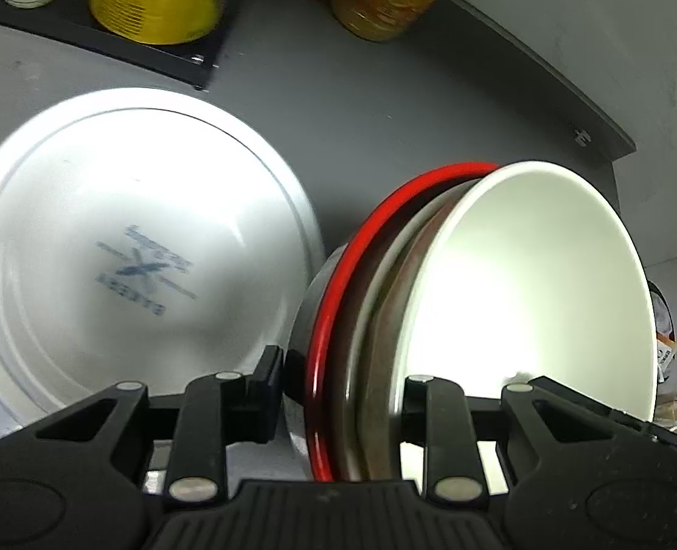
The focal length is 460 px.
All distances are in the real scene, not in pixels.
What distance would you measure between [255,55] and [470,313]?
0.836 feet

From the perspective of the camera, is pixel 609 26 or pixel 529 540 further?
pixel 609 26

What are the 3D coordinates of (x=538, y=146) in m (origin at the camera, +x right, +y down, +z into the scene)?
(0.238, -0.149, 0.487)

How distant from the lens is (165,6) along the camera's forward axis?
0.717ft

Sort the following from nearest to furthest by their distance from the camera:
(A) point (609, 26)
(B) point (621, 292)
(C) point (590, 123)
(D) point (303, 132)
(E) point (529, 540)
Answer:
1. (E) point (529, 540)
2. (B) point (621, 292)
3. (D) point (303, 132)
4. (A) point (609, 26)
5. (C) point (590, 123)

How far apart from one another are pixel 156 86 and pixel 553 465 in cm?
30.8

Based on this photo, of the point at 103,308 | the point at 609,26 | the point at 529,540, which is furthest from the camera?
the point at 609,26

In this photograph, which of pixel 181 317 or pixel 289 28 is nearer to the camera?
pixel 181 317

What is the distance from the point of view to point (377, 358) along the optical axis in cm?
11.8

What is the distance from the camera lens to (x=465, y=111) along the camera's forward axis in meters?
0.430

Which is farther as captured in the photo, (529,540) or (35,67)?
(35,67)

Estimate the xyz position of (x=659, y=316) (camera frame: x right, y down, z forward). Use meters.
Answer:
(0.702, 0.100, 0.810)

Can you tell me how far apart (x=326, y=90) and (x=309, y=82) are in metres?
0.016

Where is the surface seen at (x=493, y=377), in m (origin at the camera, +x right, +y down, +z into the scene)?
(0.073, 0.049, 0.202)

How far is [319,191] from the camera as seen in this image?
0.321 m

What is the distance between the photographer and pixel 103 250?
0.221 m

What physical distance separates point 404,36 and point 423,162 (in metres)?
0.149

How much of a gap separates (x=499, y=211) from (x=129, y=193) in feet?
0.636

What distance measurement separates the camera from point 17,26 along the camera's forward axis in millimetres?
223

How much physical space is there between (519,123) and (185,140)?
1.299 ft

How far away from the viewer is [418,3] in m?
0.333

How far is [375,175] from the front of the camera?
13.78 inches

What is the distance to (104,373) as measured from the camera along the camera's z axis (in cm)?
20.7
